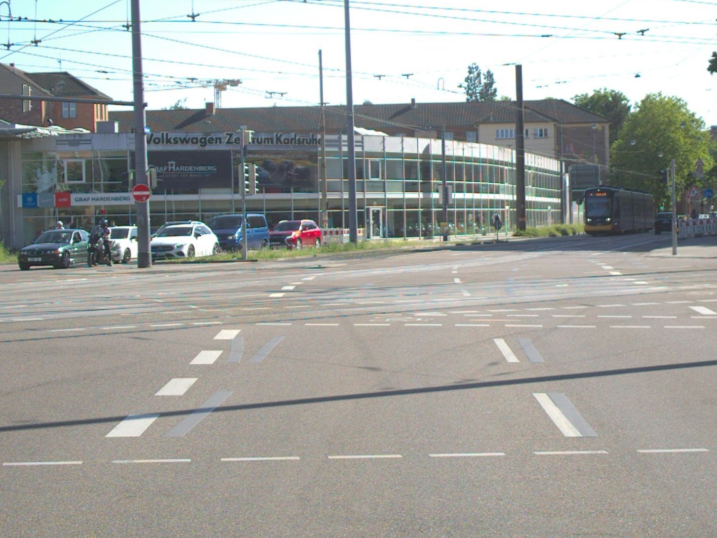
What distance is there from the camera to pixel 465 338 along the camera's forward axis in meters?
21.2

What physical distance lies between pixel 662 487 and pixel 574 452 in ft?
5.01

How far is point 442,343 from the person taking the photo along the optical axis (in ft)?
67.2

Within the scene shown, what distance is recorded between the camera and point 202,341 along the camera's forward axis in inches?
817

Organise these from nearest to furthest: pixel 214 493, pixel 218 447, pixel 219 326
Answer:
pixel 214 493 < pixel 218 447 < pixel 219 326

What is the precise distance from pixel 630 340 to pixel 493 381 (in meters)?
5.12

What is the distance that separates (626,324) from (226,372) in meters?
7.82

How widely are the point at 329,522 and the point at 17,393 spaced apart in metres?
7.25

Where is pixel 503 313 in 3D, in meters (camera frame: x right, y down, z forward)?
(2.16, 0.66, 25.14)

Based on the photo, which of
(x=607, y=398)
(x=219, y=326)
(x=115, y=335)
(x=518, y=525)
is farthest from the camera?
(x=219, y=326)

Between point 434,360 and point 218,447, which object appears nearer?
point 218,447

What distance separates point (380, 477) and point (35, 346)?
10.6 metres

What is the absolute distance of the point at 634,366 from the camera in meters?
17.8

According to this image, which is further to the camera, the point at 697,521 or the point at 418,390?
the point at 418,390

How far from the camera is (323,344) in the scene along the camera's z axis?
20.2 m

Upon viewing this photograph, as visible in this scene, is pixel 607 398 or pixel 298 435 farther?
pixel 607 398

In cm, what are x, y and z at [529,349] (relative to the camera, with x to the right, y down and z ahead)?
(200, 94, 1975)

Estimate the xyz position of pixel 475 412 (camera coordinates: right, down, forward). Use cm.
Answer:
(95, 116, 1377)

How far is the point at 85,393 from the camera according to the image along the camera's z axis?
1540 centimetres

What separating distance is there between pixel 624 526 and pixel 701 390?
7.35 meters

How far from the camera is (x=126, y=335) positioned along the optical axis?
70.7 ft

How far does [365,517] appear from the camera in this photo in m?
8.90

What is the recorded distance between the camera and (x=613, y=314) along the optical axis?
2505 centimetres
